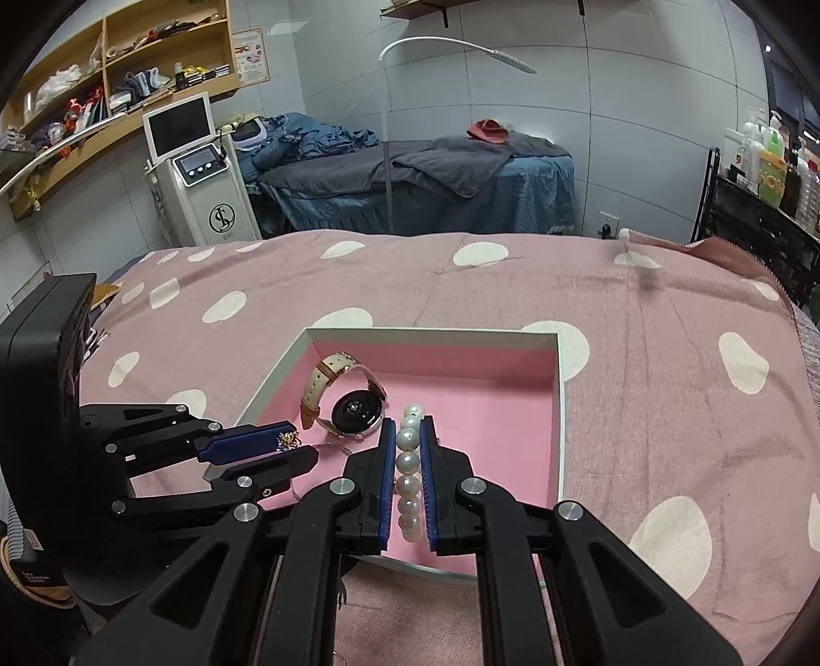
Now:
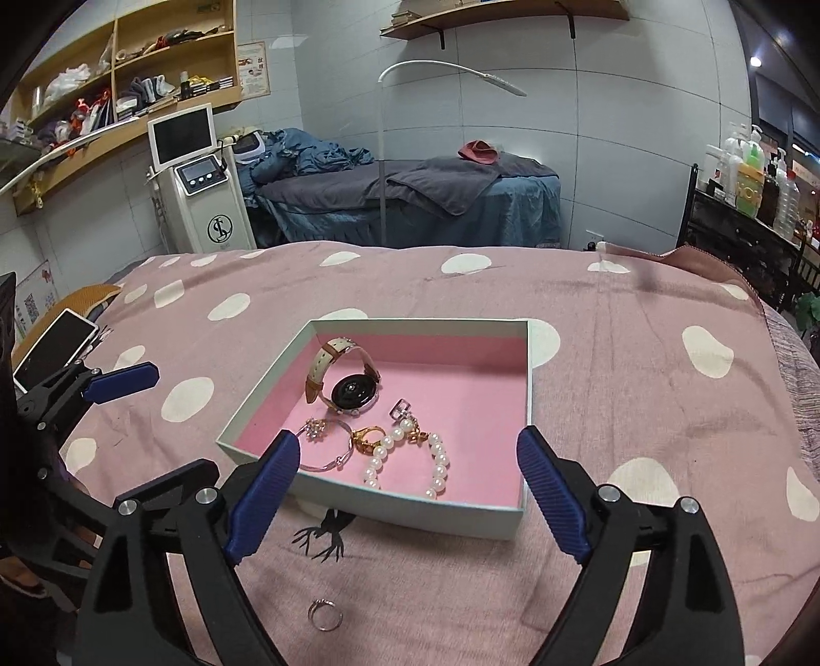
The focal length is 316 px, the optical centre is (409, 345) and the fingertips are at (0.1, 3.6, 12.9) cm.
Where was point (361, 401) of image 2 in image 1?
[365, 423]
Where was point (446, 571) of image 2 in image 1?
[458, 624]
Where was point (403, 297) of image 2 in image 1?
[412, 294]
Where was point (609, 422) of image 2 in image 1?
[643, 451]
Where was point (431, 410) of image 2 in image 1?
[445, 433]
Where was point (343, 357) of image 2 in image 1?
[342, 376]
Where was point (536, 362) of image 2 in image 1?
[564, 376]
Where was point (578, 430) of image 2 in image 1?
[609, 460]
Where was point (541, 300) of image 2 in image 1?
[566, 299]
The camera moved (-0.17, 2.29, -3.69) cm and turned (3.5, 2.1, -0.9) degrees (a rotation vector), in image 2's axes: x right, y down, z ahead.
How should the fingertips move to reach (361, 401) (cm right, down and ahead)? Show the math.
Same point in image 1: (365, 423)
Lens distortion: small
With the camera's turn undone = (365, 423) rotated by (-3.5, -2.1, 0.9) degrees = (351, 444)
Disparity in y = 444 − 401 = 43 px
Pixels from centre = 444 − 345 = 99 px
Depth = (focal length × move down − pixels from centre × move ahead) / disparity = (316 × 2.29 − 99 × (-3.69)) / 43 = (723.64 − (-365.31)) / 43 = 1088.95 / 43 = 25.3 cm
Right of the camera = (x − centre x) × depth / focal length = (361 − 409) × 25.3 / 316 = -3.8 cm
Down from the camera = (y − centre y) × depth / focal length = (401 − 345) × 25.3 / 316 = 4.5 cm
Offset = (right, down, depth) − fingertips = (-3.8, 4.5, 25.3) − (0.1, 3.6, 12.9) = (-3.9, 0.9, 12.4) cm
Between the fingers? no
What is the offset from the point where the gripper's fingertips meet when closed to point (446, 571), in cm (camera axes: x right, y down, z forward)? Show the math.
Same point in image 1: (458, 624)
Lens distortion: too large to triangulate
Estimated depth ≈ 13.9 cm
Right of the camera ≈ 2.1 cm
Down from the camera ≈ 12.4 cm
Offset = (right, down, depth) − fingertips = (2.1, 12.4, 13.9) − (0.1, 3.6, 12.9) = (2.0, 8.8, 1.0) cm
Between the fingers? no
